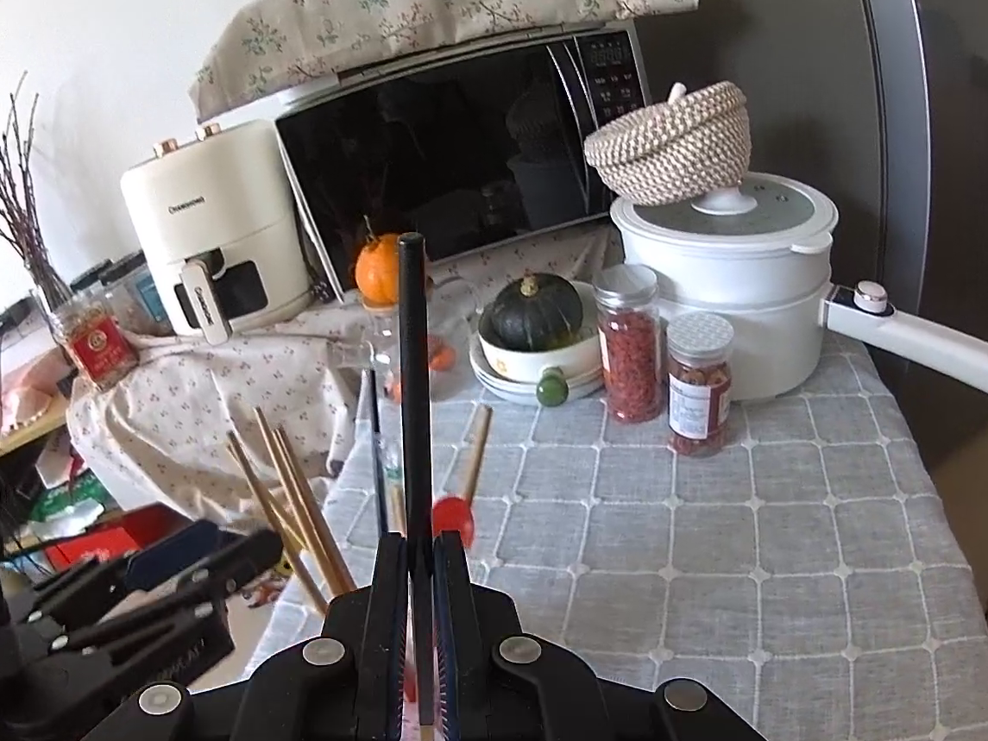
Based on the photo, is the pumpkin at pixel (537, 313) too wide to grip with fingers that open to 20cm? Reply YES or NO. -> NO
What vertical direction in the picture is the pumpkin from the microwave at pixel (460, 145), up or down? -> down
If the robot picked up the microwave at pixel (460, 145) and carried it to the white pot at pixel (747, 254), would that object end up farther from the camera or closer to it than where it started? -> closer
In terms of the image's left and right, which way does the microwave at pixel (460, 145) go to reach the white pot at pixel (747, 254)? -> right
The white pot at pixel (747, 254) doesn't move, so does the pumpkin have to travel farther from the camera or closer to the camera to get to it? -> closer
